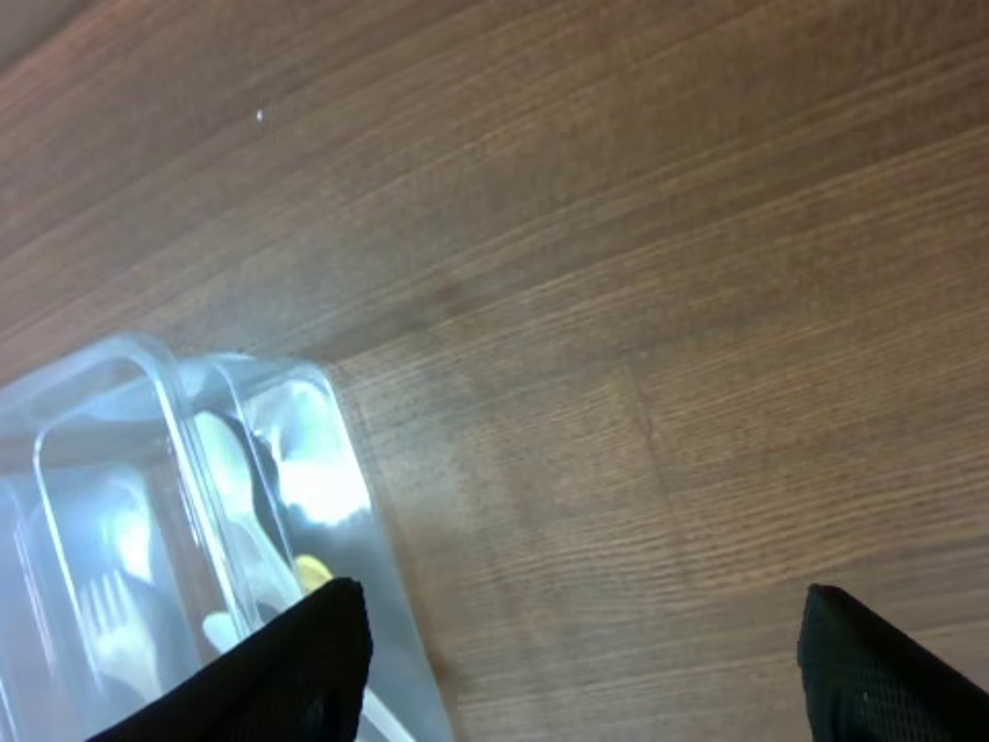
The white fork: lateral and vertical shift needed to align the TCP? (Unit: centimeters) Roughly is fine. About 26 centimetres left and 22 centimetres down.
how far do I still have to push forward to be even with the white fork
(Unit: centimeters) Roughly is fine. The white fork is 20 centimetres ahead.
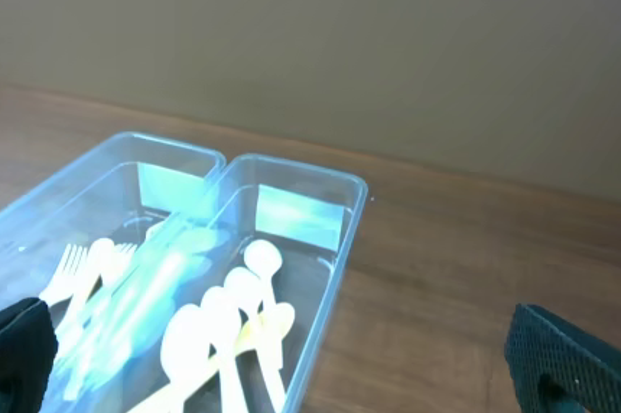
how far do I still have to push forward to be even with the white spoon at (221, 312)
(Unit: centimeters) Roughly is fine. The white spoon at (221, 312) is 22 centimetres ahead.
